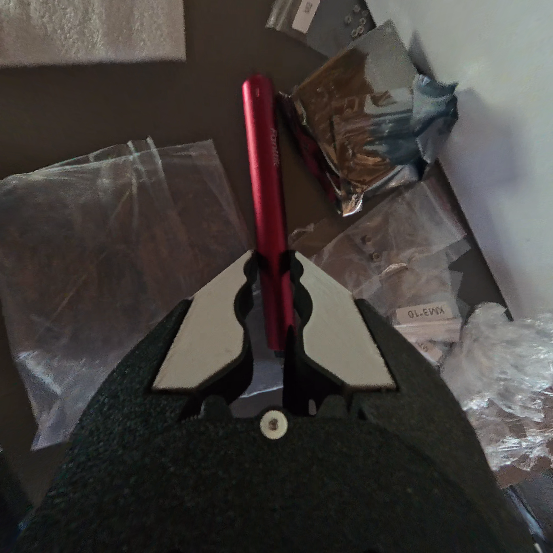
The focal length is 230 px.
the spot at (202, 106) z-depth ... 15.0cm
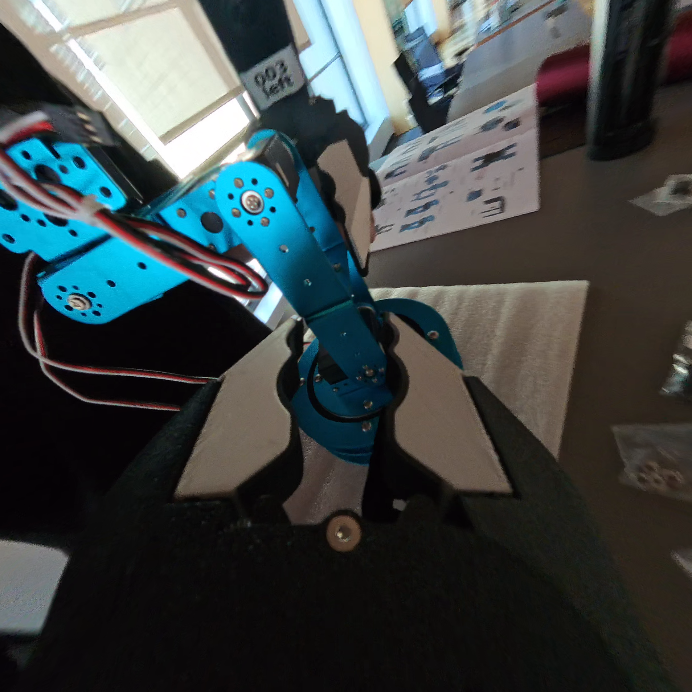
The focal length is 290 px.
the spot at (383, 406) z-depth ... 16.7cm
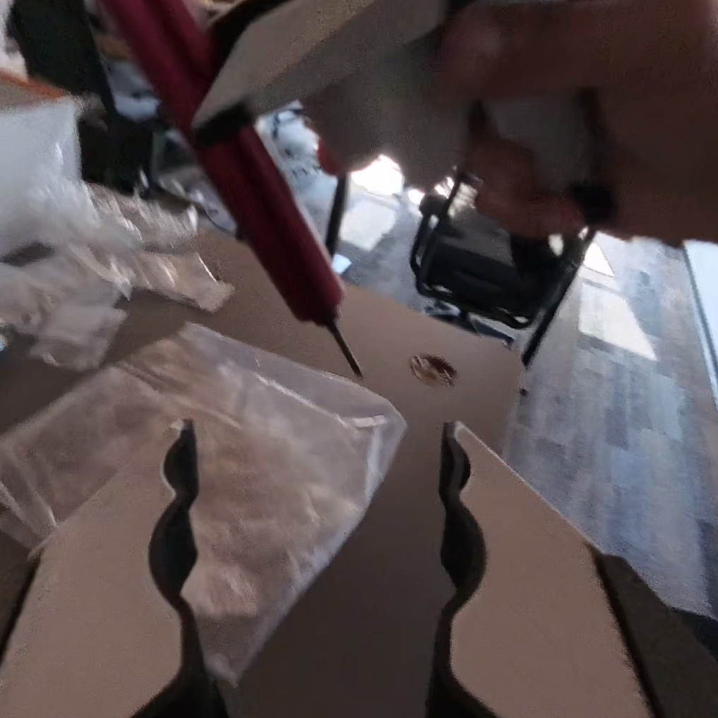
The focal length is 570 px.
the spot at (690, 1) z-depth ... 18.7cm
